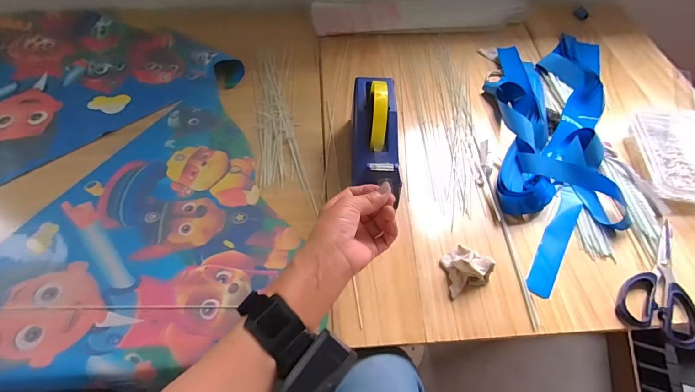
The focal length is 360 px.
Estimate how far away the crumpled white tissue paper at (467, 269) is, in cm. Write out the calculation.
Edge pixels: (448, 284), (495, 262)
True size ≈ 7.2 cm
Size in the image = sqrt((495 - 448)^2 + (284 - 262)^2) = 52 px
Depth = focal length * true size / size in the image = 360 * 7.2 / 52 = 49.8 cm
